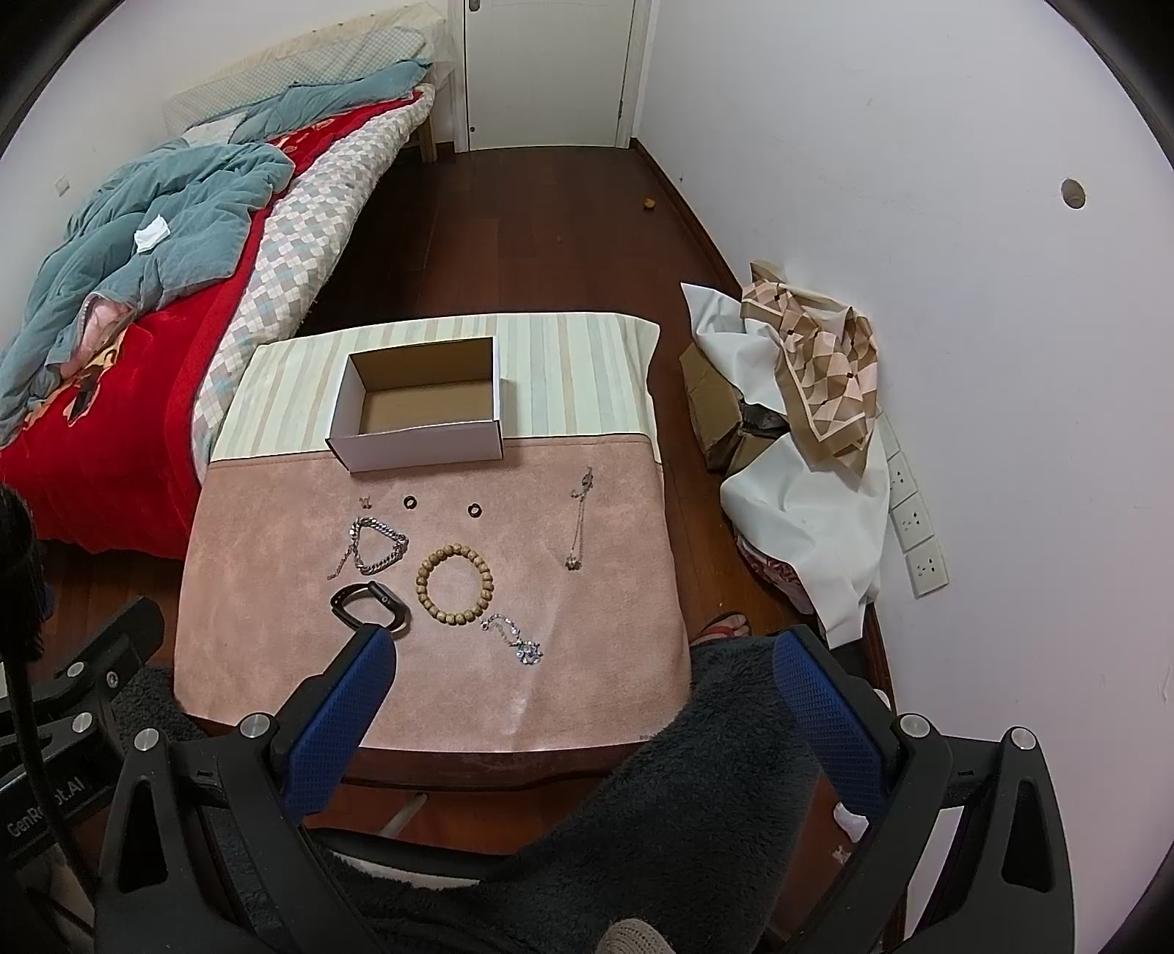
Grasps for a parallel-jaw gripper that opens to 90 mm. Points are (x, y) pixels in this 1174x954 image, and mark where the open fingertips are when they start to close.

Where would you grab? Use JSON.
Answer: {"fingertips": [[319, 467], [362, 432]]}

